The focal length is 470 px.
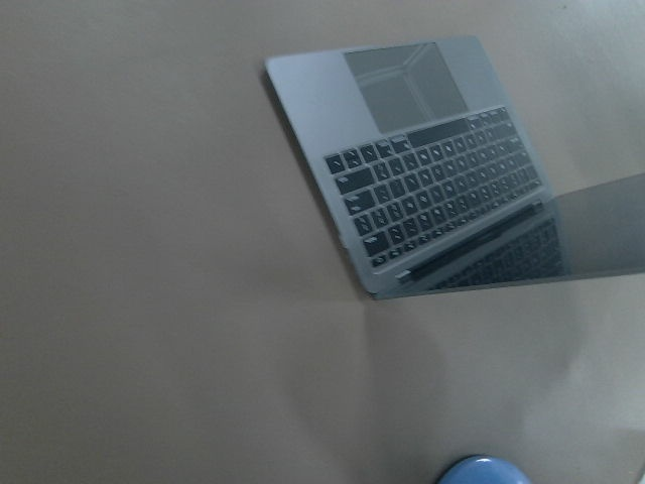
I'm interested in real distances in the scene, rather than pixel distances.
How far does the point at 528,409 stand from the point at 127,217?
38.3 centimetres

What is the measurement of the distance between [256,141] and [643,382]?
1.715 ft

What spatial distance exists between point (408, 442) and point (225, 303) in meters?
0.177

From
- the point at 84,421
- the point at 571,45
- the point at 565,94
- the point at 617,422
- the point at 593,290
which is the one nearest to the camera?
the point at 84,421

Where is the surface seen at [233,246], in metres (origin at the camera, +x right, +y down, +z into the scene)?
(-0.063, 0.001, 0.328)

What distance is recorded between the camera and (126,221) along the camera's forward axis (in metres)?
0.296

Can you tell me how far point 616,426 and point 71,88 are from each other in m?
0.591

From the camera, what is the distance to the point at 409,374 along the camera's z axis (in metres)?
0.375

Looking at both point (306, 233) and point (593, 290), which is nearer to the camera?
point (306, 233)

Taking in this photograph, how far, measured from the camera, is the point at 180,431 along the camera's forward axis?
278 mm

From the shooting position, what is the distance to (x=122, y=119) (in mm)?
313

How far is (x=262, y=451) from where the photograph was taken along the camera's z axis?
0.299 meters

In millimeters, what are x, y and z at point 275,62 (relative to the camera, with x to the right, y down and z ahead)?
(-39, -150, 384)

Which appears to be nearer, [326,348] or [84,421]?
[84,421]

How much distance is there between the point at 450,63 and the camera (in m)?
0.506

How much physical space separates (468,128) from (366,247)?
203 mm

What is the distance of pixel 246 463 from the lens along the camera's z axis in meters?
0.292

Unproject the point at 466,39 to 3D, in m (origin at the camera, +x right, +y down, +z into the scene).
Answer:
(0.164, -0.234, 0.535)

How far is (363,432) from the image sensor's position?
1.115ft

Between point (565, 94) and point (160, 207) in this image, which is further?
point (565, 94)

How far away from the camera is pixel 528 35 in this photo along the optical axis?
24.99 inches

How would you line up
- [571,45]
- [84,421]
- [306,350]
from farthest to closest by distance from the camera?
[571,45] → [306,350] → [84,421]

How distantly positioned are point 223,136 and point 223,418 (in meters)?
0.197
